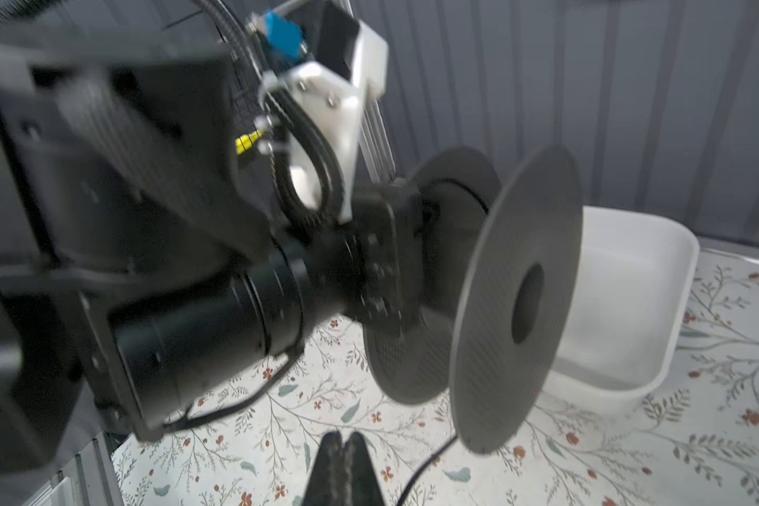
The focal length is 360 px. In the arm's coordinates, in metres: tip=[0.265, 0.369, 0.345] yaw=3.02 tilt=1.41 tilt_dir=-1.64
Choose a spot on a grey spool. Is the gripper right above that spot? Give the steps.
Grey spool: pixel (522, 265)
Going straight down, the gripper lands: below the picture
Offset right in the picture ~ 0.094 m
Offset up in the picture ~ 0.127 m
Picture right, in the arm's axes = (cos(yaw), sin(yaw)) = (cos(3.02), sin(3.02)) = (-0.993, 0.121)
Picture up, in the arm's axes = (-sin(yaw), cos(yaw)) = (-0.121, -0.993)
Move = offset right * picture right + offset up * picture up = 0.094 * (-0.993, 0.121) + 0.127 * (-0.121, -0.993) = (-0.109, -0.115) m
Target = tip + move = (0.265, 0.369) + (-0.109, -0.115) = (0.156, 0.254) m
Distance to move = sqrt((-0.109)**2 + (-0.115)**2) = 0.158 m
Lined up (within 0.02 m)? 0.158 >= 0.02, so no
